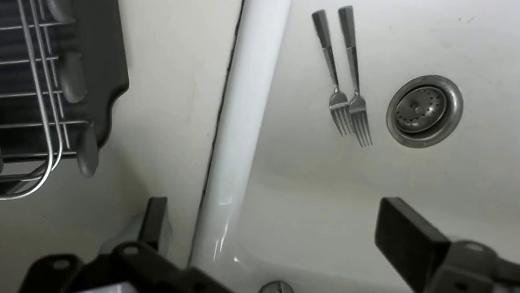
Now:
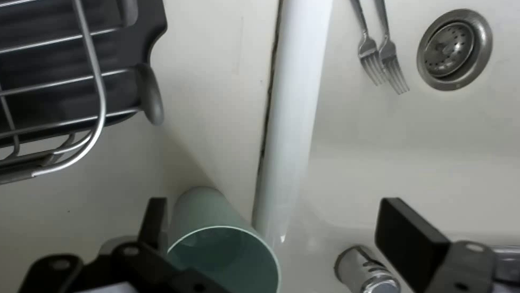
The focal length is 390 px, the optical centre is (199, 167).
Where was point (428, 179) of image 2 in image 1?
hidden
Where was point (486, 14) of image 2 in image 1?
[457, 83]
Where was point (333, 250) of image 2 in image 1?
[257, 283]
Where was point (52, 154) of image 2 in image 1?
[20, 181]
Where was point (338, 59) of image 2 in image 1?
[309, 108]
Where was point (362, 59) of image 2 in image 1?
[333, 111]
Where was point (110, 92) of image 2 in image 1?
[76, 134]
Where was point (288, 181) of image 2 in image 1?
[222, 219]
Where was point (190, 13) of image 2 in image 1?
[152, 75]
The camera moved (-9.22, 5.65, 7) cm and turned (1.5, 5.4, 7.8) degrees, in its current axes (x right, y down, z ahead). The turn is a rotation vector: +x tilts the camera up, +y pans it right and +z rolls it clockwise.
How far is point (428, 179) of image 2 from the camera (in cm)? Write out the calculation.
Match in image 1: hidden, so can't triangulate
Depth ≈ 59.6 cm
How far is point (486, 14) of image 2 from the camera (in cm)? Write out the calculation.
Match in image 1: (457, 83)
Lens distortion: small
Corrected for the turn = (457, 83) rotated by (-1.5, -5.4, -7.8) degrees = (394, 68)
Disparity in x = 394 - 486 = -92 px
Pixels from centre = 394 - 199 = 195 px
Depth = (focal length * move right - pixels from centre * move ahead) / disparity = (390 * (-9.22) - 195 * 7) / (-92) = (-3595.8 - 1365) / (-92) = -4960.8 / (-92) = 53.9 cm
